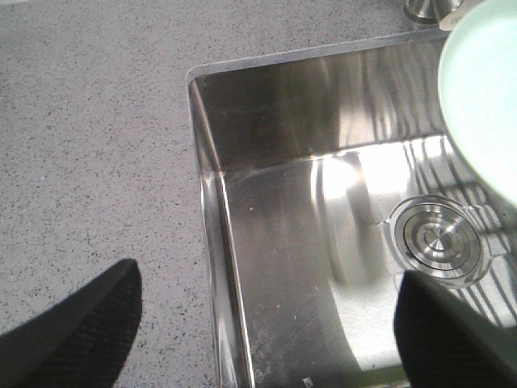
Side to side, the width of the round drain is about 4.3 inches.
